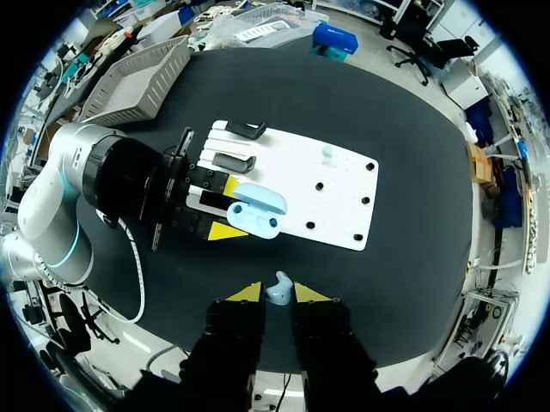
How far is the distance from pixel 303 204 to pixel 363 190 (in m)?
0.103

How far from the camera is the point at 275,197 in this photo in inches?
5.64

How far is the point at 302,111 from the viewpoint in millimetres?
290

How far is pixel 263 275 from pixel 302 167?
179 mm

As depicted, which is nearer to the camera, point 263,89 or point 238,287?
point 238,287

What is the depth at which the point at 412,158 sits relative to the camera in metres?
0.288

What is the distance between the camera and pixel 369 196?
0.272 metres

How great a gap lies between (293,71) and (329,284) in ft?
1.397

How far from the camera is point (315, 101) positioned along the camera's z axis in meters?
0.292

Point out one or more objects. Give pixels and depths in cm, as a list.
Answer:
- white board [344, 197]: 27.1 cm

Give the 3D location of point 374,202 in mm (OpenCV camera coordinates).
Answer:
(164, -22, 280)

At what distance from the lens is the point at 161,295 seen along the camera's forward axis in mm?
266

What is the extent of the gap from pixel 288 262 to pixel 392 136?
1.040 feet

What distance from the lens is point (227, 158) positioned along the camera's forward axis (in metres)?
0.246

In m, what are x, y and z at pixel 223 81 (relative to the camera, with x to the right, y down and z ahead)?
(-0.116, -0.287, 0.294)

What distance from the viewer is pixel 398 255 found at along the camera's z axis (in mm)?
275

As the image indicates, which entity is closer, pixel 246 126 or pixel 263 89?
pixel 246 126
